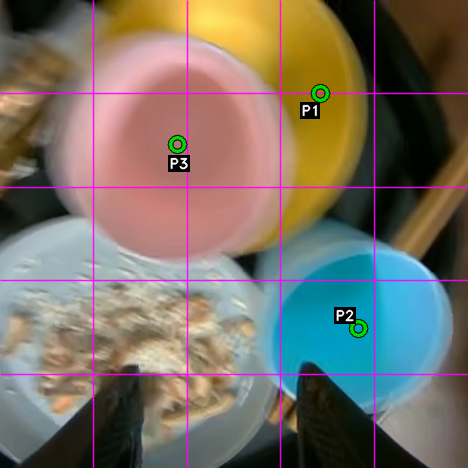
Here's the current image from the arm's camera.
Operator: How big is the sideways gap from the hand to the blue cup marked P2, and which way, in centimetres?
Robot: right: 7.1 cm
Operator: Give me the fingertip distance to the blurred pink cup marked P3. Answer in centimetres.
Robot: 14.6 cm
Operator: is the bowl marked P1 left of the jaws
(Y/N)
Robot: N
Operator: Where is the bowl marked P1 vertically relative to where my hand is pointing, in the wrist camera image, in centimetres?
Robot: up: 4.6 cm
